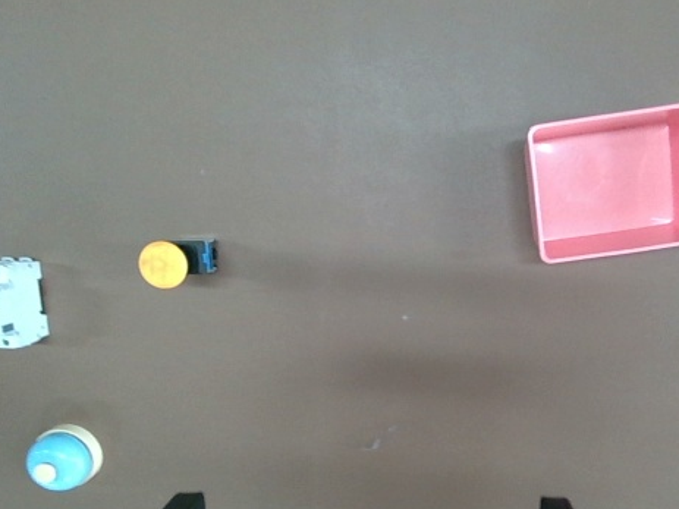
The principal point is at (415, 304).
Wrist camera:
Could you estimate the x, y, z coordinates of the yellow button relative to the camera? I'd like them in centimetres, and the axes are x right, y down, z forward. -20.4, -3.5, 45.8
